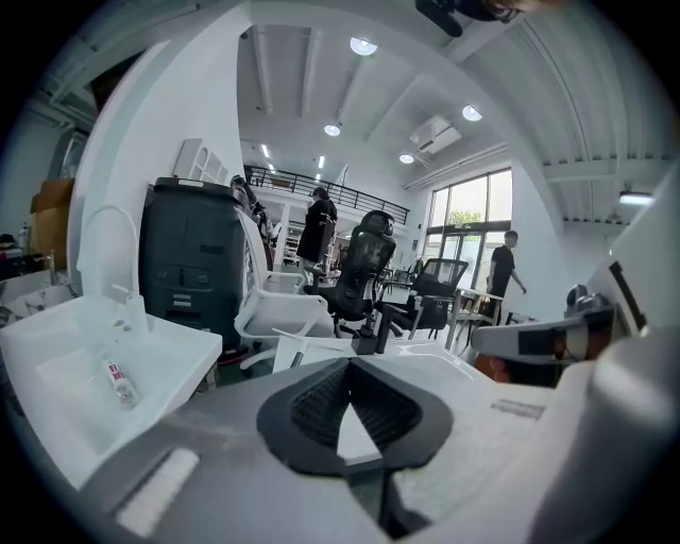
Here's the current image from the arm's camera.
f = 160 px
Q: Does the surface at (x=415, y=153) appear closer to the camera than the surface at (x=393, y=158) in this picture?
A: Yes.
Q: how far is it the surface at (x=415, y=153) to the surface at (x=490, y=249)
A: Approximately 3.90 meters.
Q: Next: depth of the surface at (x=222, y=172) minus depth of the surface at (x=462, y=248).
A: Approximately -2.25 meters.
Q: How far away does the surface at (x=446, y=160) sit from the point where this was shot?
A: Approximately 3.99 meters.
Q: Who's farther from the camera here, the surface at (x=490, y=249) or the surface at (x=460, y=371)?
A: The surface at (x=490, y=249).
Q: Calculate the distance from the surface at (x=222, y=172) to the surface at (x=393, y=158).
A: Approximately 5.98 meters.
